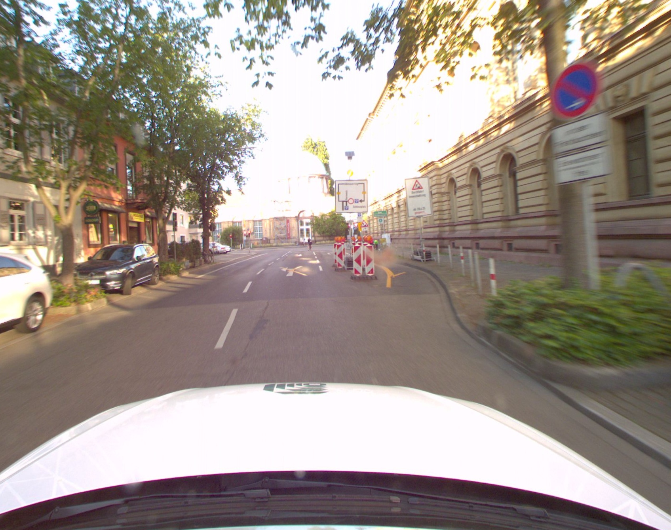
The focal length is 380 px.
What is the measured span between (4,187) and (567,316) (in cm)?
1693

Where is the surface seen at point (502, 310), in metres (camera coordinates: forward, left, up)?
(5.00, -1.97, -0.52)

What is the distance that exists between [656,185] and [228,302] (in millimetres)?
10391

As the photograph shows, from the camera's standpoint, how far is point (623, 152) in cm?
1088

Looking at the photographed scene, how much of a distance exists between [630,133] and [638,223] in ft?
8.65

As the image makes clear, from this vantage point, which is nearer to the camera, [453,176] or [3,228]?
[3,228]

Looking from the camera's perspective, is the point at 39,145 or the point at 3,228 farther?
the point at 3,228

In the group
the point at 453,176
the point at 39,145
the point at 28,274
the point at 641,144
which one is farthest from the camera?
the point at 453,176

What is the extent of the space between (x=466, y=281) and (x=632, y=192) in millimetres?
4634

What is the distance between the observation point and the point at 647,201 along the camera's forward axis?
32.2 feet

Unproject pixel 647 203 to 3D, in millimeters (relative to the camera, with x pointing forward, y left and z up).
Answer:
(9861, -7170, 1469)

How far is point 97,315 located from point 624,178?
13882mm

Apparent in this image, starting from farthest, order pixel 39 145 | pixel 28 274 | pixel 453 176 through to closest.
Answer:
pixel 453 176 > pixel 39 145 > pixel 28 274

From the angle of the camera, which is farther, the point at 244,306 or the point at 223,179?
the point at 223,179

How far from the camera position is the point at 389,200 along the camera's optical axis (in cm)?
4374

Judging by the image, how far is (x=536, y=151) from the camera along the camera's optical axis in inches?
569

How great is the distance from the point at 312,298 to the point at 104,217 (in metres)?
15.8

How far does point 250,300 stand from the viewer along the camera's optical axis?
9.70 meters

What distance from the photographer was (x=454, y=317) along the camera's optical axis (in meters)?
7.44

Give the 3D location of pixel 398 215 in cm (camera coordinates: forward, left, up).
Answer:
(4071, -614, 516)

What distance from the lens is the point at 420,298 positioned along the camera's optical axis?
960 centimetres

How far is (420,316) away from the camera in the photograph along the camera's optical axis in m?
7.47

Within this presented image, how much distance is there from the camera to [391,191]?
4287 centimetres
